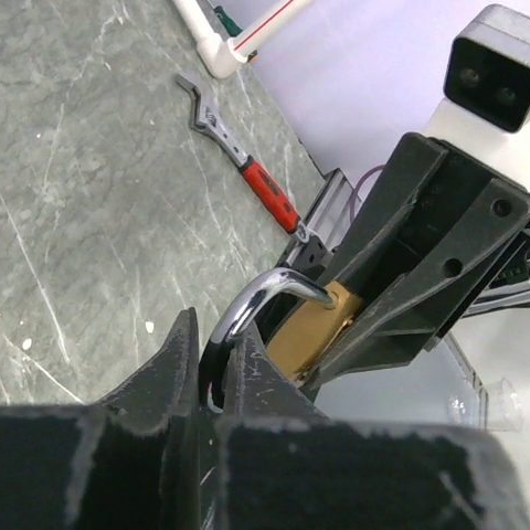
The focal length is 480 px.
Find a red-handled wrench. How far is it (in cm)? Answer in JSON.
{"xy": [207, 124], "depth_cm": 53.8}
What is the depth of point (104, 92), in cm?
45.7
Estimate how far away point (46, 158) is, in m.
0.386
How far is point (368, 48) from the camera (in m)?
0.659
